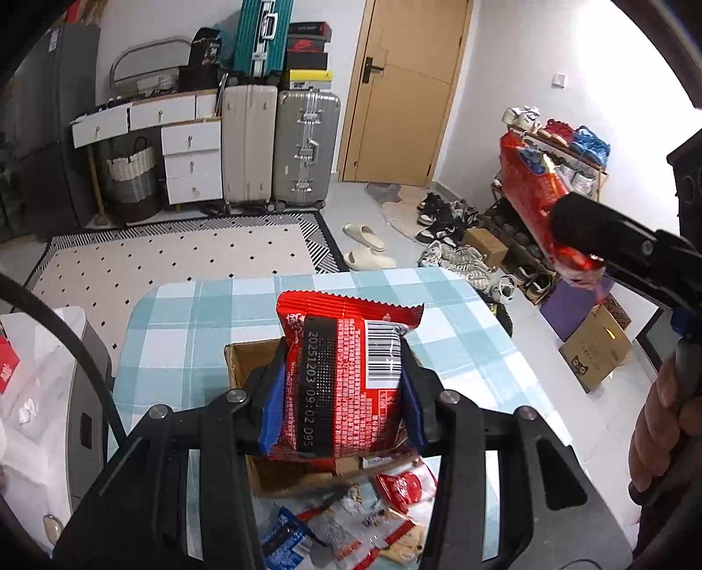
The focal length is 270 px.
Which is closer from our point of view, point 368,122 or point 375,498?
point 375,498

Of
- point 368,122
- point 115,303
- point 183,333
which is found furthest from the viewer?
point 368,122

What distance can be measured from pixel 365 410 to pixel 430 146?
307.7 centimetres

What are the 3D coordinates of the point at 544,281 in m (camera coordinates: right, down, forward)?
(1.376, 0.033, 1.486)

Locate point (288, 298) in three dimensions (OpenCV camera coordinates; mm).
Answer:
(-26, 10, 126)

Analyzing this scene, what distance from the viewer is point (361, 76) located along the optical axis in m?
1.985

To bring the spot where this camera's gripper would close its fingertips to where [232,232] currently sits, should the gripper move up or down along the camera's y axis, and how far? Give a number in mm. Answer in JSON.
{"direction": "up", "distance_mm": 311}

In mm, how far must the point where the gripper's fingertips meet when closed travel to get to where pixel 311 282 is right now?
510

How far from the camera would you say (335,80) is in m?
1.959

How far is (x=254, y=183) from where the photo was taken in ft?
5.512

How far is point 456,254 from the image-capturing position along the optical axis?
5.458 ft

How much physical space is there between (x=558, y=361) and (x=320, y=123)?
2.095 m

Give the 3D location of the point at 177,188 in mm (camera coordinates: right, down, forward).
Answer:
(-1170, -618, 1576)

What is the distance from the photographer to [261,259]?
4.638 feet

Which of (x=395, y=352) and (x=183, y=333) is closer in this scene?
(x=395, y=352)

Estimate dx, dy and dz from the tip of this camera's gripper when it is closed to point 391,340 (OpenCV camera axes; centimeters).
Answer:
(1.9, -0.9, -2.4)

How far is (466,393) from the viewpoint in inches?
17.84

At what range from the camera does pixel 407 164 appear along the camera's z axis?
2.697m

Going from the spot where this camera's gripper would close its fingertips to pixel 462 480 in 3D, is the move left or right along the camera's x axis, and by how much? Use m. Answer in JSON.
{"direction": "right", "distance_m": 0.028}

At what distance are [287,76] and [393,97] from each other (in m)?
1.239

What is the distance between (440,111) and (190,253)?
8.861 ft

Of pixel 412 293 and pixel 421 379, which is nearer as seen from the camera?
pixel 421 379

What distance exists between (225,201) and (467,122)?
244.7 centimetres

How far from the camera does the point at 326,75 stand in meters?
1.485

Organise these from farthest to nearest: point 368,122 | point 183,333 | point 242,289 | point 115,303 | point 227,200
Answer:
point 368,122, point 227,200, point 115,303, point 242,289, point 183,333

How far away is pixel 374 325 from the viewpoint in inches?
4.38

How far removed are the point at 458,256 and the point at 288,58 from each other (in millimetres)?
1746
